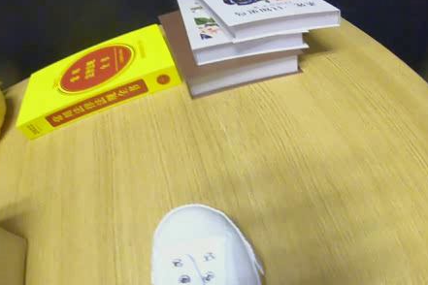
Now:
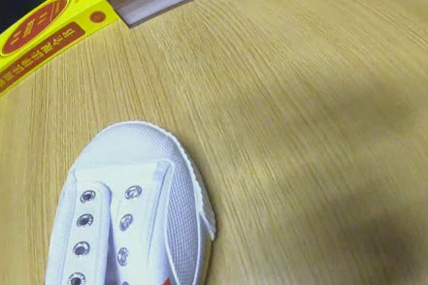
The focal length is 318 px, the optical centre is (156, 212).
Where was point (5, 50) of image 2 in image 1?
[65, 86]
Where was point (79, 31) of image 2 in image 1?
[143, 88]
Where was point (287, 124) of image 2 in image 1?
[316, 212]
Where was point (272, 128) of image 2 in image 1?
[305, 213]
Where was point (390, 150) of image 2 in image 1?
[379, 236]
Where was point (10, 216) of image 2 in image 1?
[75, 248]
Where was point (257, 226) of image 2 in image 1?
[292, 278]
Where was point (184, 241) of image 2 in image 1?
[250, 283]
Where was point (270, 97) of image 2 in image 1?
[306, 189]
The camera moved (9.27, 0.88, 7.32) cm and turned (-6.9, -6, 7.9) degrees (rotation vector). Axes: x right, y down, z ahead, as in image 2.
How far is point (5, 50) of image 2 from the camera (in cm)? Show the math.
In image 1: (65, 86)
Lens distortion: too large to triangulate
Estimated depth ~ 38.5 cm
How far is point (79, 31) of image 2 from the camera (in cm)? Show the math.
In image 1: (143, 88)
Lens distortion: too large to triangulate
Estimated depth ~ 34.2 cm
